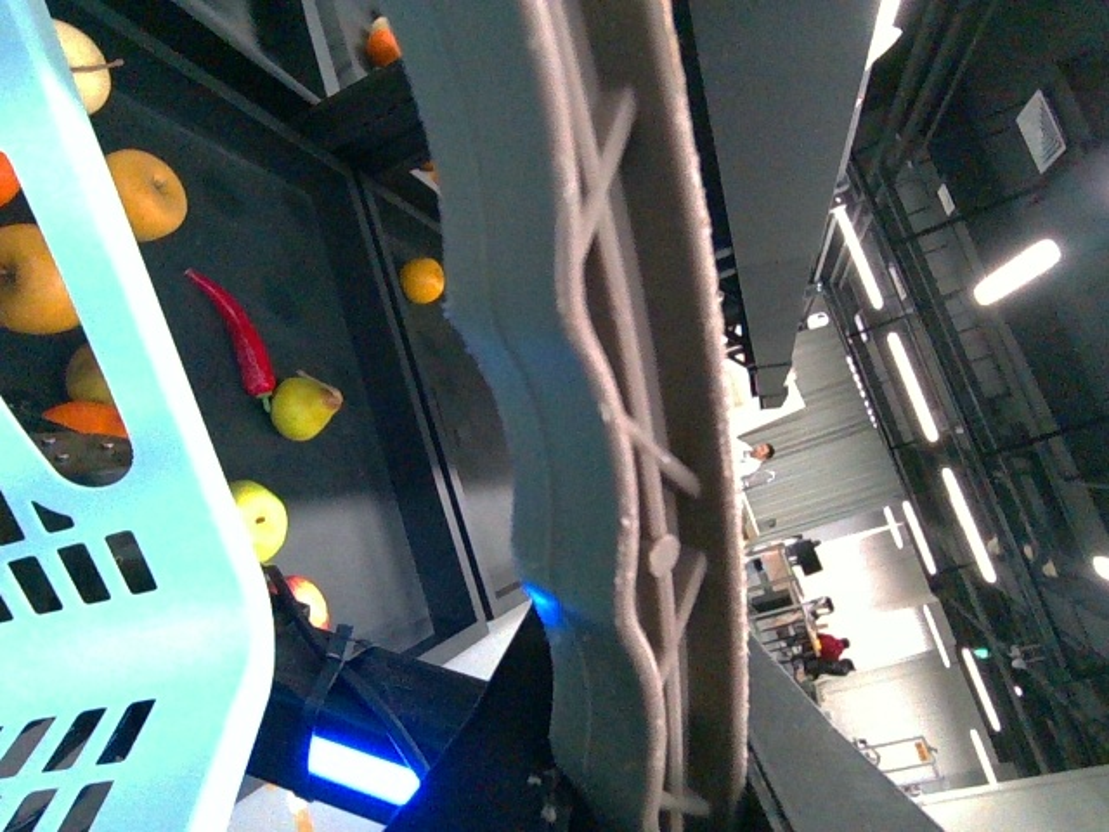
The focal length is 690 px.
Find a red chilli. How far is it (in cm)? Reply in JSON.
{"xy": [233, 328], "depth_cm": 73.5}
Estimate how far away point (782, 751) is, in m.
0.06
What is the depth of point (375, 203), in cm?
108.1
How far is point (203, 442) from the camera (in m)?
0.21
